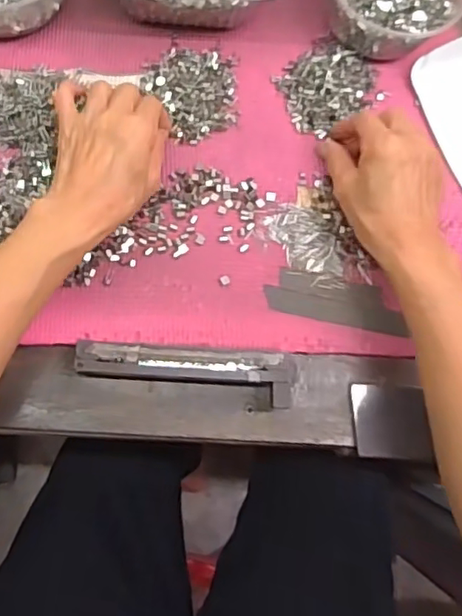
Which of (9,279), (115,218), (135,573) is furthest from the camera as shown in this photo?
(135,573)

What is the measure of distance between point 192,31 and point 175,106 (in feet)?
0.295

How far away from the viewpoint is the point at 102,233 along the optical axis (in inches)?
15.43

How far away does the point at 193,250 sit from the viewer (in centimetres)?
45.8

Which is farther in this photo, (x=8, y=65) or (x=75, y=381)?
(x=8, y=65)

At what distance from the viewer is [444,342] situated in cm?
40.1

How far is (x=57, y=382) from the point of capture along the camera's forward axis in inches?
17.14

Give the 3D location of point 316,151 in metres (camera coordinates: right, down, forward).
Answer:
(0.071, -0.133, 0.493)

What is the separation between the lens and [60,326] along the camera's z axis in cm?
42.9

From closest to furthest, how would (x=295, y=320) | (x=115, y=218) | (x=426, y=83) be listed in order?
(x=115, y=218) → (x=295, y=320) → (x=426, y=83)

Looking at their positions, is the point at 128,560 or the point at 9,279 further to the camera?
the point at 128,560

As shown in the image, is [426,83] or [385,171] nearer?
[385,171]

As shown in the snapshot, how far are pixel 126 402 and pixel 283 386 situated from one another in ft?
0.370

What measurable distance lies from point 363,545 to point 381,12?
1.491 feet

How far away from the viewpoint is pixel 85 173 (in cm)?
39.2

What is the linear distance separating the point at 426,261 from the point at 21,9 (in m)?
0.378

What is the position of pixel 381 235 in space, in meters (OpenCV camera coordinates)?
(0.101, -0.053, 0.421)

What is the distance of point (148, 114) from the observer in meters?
0.412

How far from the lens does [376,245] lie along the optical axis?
1.389 ft

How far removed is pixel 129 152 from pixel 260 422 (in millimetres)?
216

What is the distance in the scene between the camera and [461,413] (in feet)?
1.300

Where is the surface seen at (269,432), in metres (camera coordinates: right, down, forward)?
(0.024, 0.085, 0.453)

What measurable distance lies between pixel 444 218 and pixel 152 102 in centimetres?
25.3
